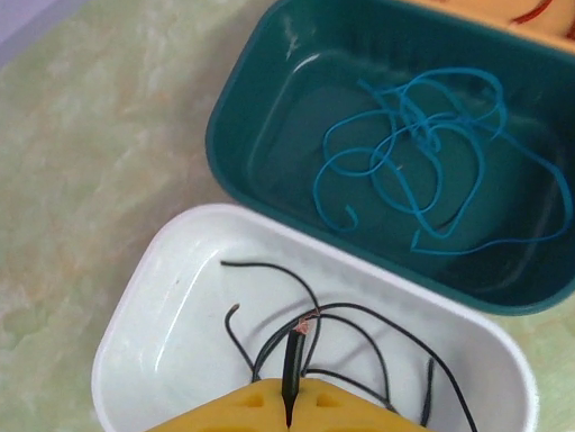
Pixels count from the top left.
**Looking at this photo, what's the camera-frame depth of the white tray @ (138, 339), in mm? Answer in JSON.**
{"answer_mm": 290}

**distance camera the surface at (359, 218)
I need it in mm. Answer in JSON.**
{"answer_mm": 326}

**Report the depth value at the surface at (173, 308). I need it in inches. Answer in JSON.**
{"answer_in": 12.6}

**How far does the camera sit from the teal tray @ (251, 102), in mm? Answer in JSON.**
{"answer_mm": 320}

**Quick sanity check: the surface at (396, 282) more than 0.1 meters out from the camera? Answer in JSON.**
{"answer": true}

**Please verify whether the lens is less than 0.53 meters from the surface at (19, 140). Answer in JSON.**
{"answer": true}

